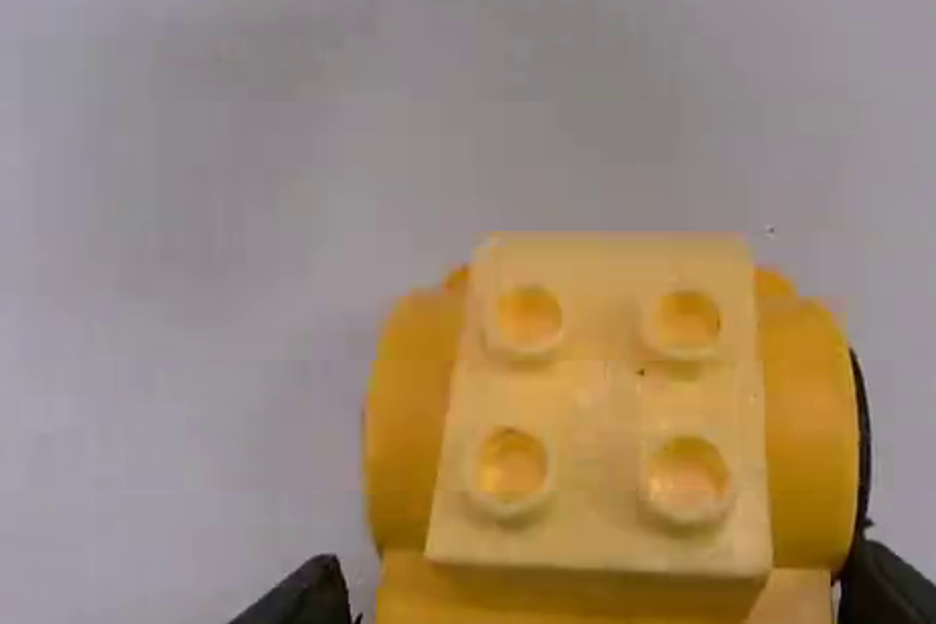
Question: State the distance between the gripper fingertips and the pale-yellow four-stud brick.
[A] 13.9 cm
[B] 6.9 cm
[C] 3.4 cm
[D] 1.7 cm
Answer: [C]

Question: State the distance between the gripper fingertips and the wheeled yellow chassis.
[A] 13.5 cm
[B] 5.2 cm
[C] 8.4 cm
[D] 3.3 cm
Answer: [D]

